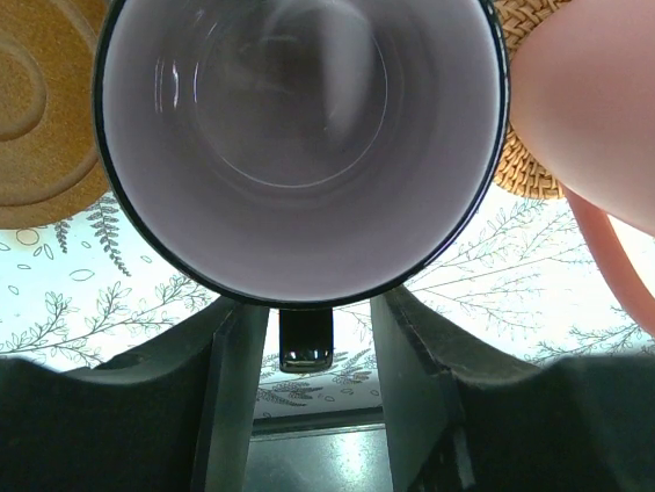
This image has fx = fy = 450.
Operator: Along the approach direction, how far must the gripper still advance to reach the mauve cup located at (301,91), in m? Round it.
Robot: 0.06m
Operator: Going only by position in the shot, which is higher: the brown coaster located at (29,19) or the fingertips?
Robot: The brown coaster located at (29,19)
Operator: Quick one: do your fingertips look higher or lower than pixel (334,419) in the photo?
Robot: Higher
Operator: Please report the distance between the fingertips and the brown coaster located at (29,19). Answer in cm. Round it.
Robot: 13cm
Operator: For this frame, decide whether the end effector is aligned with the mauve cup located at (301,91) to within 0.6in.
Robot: No
